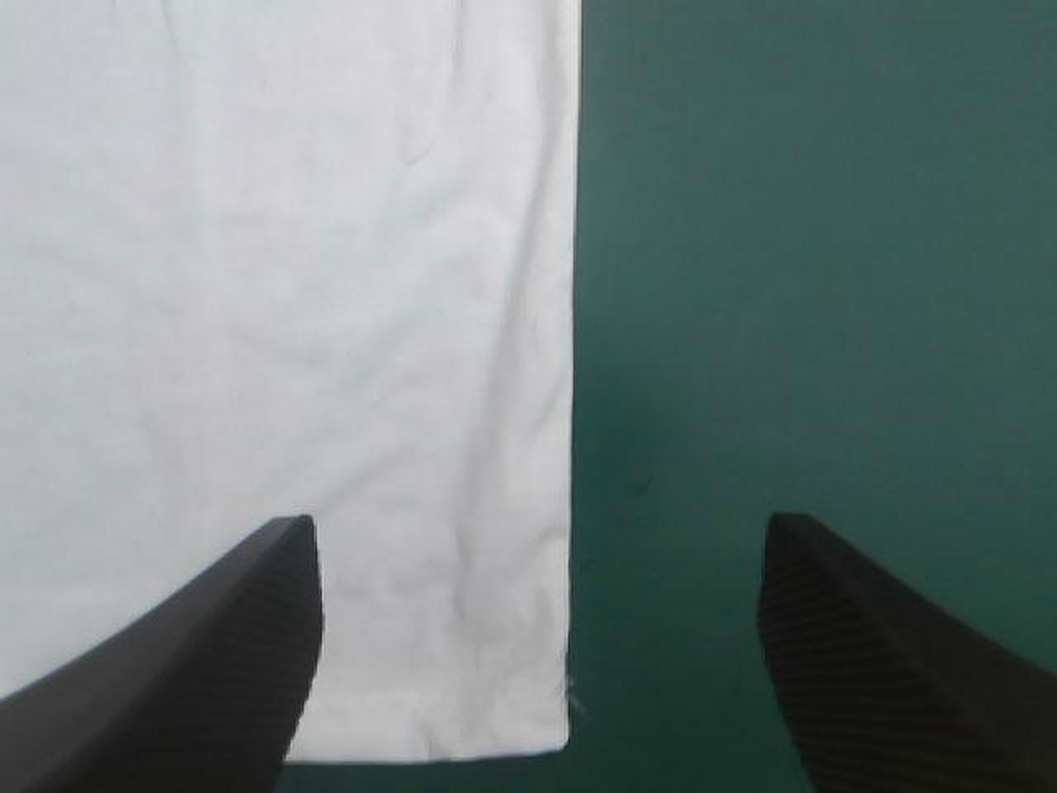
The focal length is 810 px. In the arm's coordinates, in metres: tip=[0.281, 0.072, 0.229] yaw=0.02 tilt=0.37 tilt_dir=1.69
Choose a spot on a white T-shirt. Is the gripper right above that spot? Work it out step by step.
White T-shirt: pixel (288, 213)
Going straight down, the gripper lands at: (545, 460)
Offset right in the image ≈ -0.086 m
Offset up in the image ≈ 0.079 m
Image right, in the arm's axes = (cos(yaw), sin(yaw)) = (cos(0.02), sin(0.02)) = (1.000, 0.020)
Image up, in the arm's axes = (-sin(yaw), cos(yaw)) = (-0.020, 1.000)
Move = offset right × image right + offset up × image up = -0.086 × (1.000, 0.020) + 0.079 × (-0.020, 1.000) = (-0.088, 0.077) m
Goal = tip + move = (0.281, 0.072) + (-0.088, 0.077) = (0.193, 0.149) m
Distance to move = √((-0.088)² + 0.077²) = 0.117 m
Lined up (within 0.02 m)? 0.117 ≥ 0.02, so no
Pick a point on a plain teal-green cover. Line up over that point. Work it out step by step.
Plain teal-green cover: pixel (816, 232)
Going straight down, the gripper lands at: (545, 460)
Offset right in the image ≈ 0.087 m
Offset up in the image ≈ 0.076 m
Image right, in the arm's axes = (cos(yaw), sin(yaw)) = (cos(0.02), sin(0.02)) = (1.000, 0.020)
Image up, in the arm's axes = (-sin(yaw), cos(yaw)) = (-0.020, 1.000)
Move = offset right × image right + offset up × image up = 0.087 × (1.000, 0.020) + 0.076 × (-0.020, 1.000) = (0.085, 0.078) m
Goal = tip + move = (0.281, 0.072) + (0.085, 0.078) = (0.366, 0.150) m
Distance to move = √(0.085² + 0.078²) = 0.115 m
Lined up before the move (within 0.02 m)? 0.115 ≥ 0.02, so no
